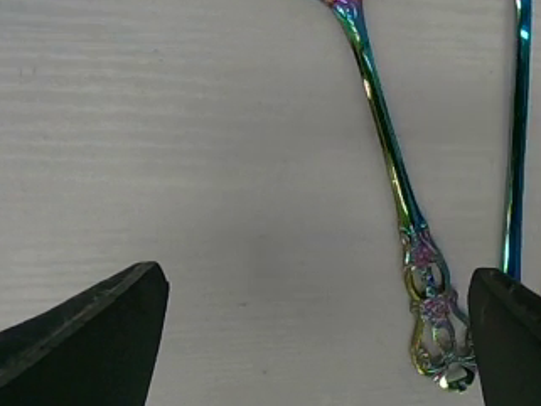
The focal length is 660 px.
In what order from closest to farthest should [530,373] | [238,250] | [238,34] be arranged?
[530,373]
[238,34]
[238,250]

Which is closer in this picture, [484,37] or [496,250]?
[484,37]

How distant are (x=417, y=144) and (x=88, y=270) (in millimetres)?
110

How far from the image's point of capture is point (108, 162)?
0.202 m

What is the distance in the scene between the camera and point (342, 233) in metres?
0.211

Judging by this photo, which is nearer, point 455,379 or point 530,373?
point 530,373

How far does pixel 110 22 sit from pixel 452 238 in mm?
124

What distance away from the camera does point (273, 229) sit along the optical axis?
21.0 cm

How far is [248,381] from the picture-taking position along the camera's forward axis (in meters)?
0.227

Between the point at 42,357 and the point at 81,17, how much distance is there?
0.399 ft

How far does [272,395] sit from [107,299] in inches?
4.79

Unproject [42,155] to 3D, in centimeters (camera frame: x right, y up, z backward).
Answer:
(-6.6, 1.4, -20.1)

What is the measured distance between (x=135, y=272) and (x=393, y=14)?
0.107m

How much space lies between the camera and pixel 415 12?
0.626 ft

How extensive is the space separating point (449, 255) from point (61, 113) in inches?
5.05

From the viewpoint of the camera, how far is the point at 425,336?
22.3cm

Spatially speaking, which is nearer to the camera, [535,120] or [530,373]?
[530,373]

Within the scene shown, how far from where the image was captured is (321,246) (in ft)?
0.697

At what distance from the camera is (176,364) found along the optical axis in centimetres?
22.4

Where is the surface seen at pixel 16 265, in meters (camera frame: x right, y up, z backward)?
(-0.078, -0.019, -0.212)

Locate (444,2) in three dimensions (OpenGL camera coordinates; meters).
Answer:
(0.051, 0.059, -0.190)

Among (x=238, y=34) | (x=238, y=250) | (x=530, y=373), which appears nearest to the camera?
(x=530, y=373)

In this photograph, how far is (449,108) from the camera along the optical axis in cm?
20.0
